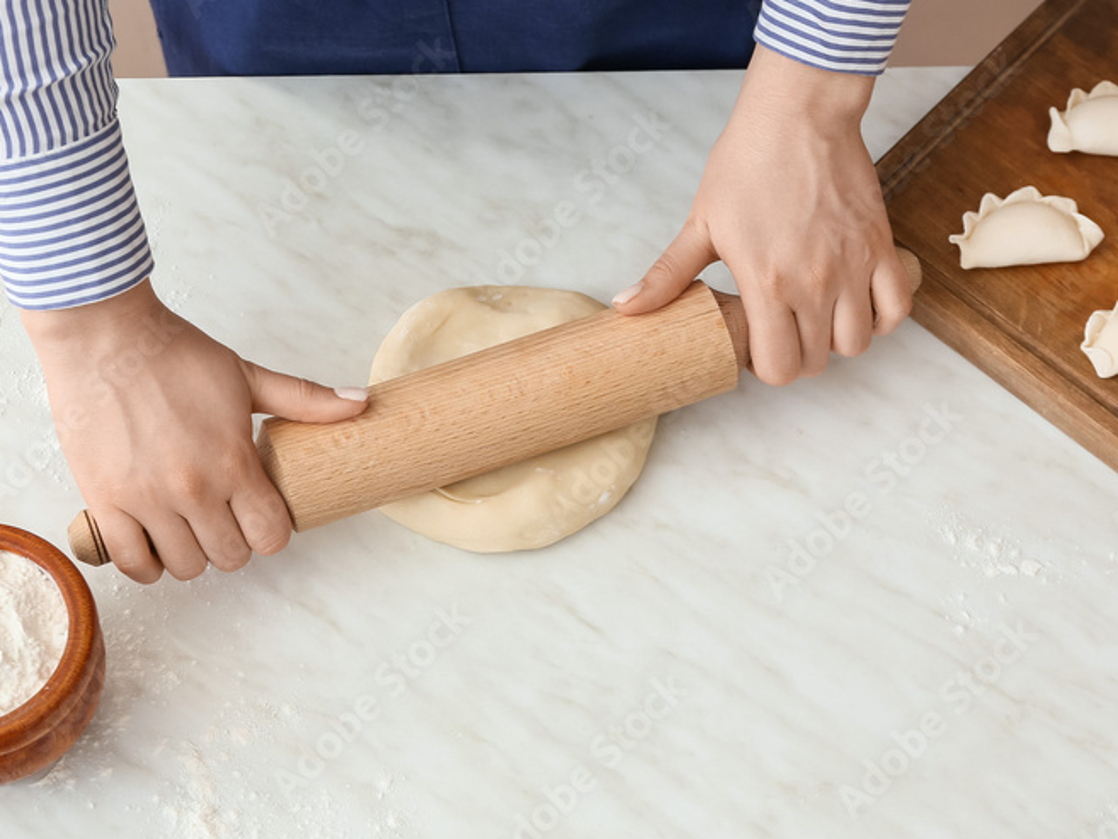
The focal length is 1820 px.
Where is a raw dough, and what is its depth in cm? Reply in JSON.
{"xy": [521, 484], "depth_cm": 79.4}
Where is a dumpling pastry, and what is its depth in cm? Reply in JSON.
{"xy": [1025, 230], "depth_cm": 81.5}
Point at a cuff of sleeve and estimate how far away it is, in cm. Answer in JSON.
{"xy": [65, 223], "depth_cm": 69.2}
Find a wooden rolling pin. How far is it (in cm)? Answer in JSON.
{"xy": [499, 405], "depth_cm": 75.6}
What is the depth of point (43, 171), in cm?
68.3
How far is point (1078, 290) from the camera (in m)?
0.82
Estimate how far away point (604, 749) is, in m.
0.76
